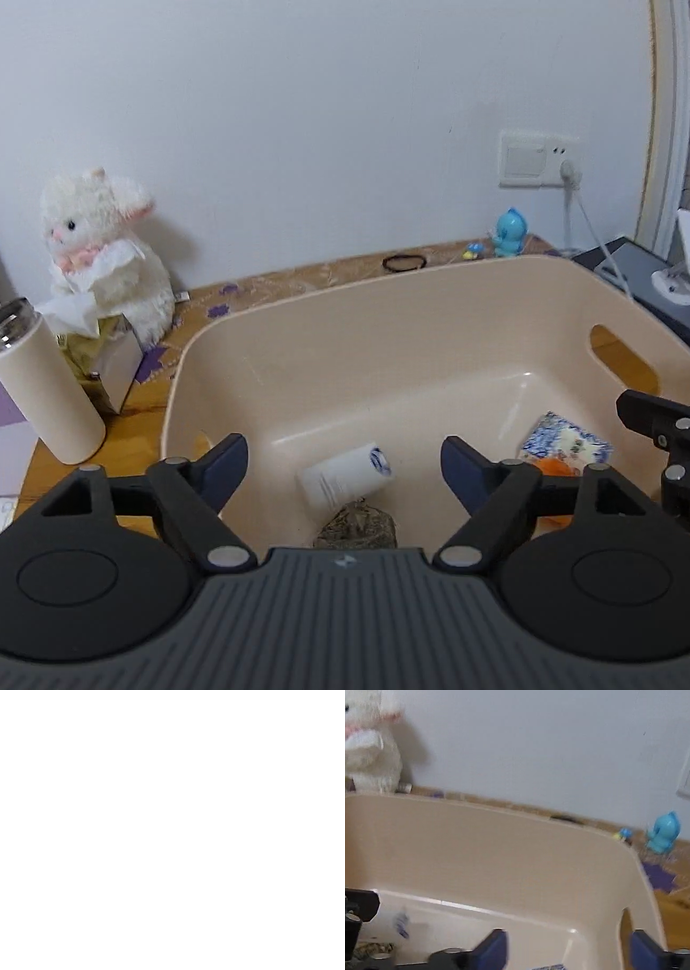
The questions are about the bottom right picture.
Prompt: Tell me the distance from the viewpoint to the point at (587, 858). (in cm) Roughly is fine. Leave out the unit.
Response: 30

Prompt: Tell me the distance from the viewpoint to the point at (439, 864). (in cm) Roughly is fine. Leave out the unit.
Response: 34

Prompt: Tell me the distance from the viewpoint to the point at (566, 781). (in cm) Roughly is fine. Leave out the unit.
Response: 59

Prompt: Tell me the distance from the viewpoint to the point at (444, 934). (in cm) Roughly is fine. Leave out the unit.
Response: 32

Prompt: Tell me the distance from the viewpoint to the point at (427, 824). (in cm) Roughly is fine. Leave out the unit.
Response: 32

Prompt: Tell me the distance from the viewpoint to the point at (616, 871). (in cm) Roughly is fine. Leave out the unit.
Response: 28

